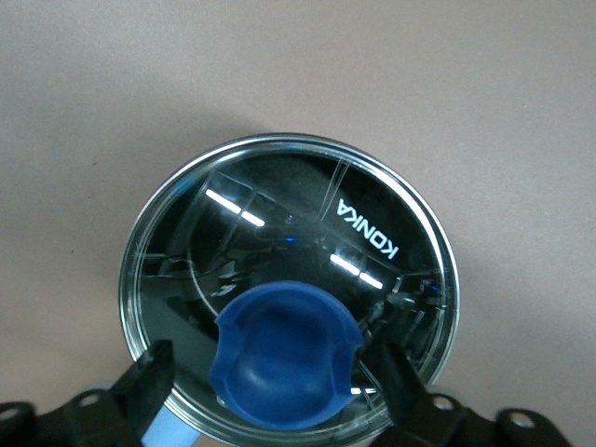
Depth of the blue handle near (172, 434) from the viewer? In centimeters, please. 20.3 cm
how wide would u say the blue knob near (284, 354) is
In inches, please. 2.3 in
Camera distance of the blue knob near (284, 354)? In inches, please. 6.0 in
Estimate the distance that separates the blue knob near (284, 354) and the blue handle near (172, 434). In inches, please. 4.1 in
